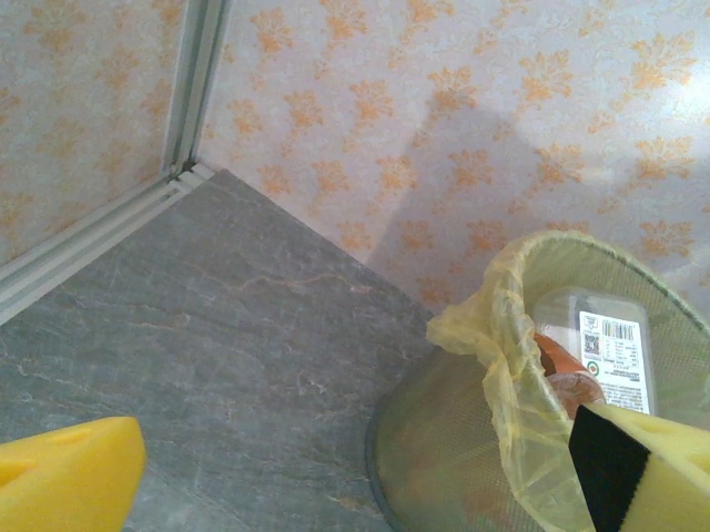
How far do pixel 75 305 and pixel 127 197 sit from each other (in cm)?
18.9

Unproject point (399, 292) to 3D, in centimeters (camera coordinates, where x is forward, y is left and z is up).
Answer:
(66.4, -7.6, -3.8)

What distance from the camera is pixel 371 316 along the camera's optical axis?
24.07 inches

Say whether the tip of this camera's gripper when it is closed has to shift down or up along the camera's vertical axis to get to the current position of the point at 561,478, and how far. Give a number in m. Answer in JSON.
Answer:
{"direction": "down", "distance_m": 0.086}

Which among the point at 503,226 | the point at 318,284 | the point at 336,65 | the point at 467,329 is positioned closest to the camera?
the point at 467,329

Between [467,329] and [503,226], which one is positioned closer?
[467,329]

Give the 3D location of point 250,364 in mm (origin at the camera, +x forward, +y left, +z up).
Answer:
(493, 112, -110)

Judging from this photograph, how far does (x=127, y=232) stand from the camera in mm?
530

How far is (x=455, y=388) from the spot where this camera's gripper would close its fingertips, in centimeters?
29.4

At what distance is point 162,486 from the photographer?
0.388m

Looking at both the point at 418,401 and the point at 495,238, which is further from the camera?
the point at 495,238

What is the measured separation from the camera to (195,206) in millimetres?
595

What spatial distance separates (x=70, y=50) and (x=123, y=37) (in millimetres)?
63

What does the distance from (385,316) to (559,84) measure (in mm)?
354

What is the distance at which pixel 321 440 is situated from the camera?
474mm

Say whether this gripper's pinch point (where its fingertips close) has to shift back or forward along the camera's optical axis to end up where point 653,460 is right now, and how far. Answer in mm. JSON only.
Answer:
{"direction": "back", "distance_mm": 25}

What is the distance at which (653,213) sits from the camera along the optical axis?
465mm

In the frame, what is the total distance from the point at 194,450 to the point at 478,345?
29.1cm

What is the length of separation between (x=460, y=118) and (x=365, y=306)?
278 millimetres

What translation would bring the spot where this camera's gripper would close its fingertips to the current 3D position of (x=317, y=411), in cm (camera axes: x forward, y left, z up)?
(39.9, 3.7, -12.9)

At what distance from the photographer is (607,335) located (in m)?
0.371

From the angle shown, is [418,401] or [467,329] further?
[418,401]

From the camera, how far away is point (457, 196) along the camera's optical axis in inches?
21.38

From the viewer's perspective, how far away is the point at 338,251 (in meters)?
0.661

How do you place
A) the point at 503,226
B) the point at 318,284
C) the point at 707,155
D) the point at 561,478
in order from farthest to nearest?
1. the point at 318,284
2. the point at 503,226
3. the point at 707,155
4. the point at 561,478

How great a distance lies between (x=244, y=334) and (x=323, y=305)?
11.8 cm

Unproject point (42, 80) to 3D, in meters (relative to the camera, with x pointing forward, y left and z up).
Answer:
(0.388, 0.275, 0.168)
